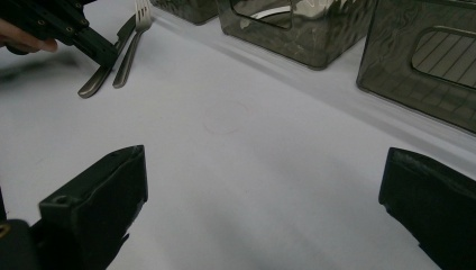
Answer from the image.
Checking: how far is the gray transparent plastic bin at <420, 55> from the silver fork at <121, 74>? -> 302 mm
